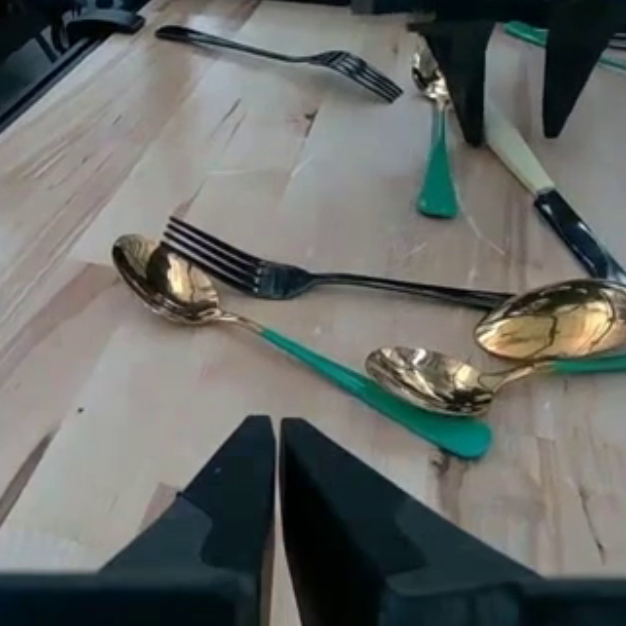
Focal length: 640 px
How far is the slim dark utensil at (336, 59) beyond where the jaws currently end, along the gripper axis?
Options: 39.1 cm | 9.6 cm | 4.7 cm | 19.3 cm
39.1 cm
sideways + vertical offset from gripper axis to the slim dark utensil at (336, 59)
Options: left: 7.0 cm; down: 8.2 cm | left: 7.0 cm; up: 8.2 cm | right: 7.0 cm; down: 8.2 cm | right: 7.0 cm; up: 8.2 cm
right: 7.0 cm; up: 8.2 cm
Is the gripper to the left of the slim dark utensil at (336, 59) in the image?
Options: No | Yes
Yes
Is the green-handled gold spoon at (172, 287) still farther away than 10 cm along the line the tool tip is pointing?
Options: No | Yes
Yes
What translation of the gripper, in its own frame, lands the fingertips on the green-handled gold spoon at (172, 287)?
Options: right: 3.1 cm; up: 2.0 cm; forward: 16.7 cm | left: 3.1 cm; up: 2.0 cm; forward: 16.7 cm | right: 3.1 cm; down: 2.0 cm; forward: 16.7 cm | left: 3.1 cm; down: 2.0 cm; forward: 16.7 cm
left: 3.1 cm; down: 2.0 cm; forward: 16.7 cm
